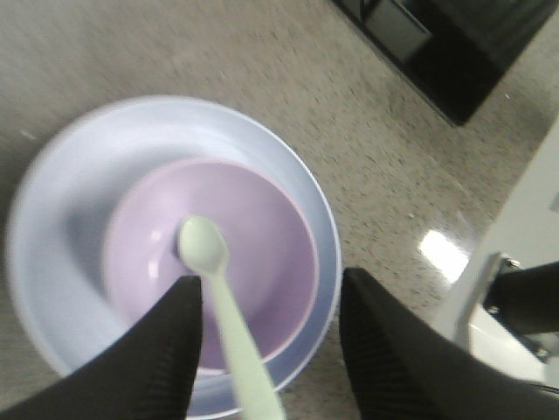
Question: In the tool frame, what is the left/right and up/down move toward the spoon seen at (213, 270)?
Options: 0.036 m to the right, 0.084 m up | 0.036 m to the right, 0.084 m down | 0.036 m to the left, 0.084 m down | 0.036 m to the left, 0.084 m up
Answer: 0.036 m to the left, 0.084 m down

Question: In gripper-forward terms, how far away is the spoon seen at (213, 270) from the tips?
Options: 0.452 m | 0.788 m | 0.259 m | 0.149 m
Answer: 0.149 m

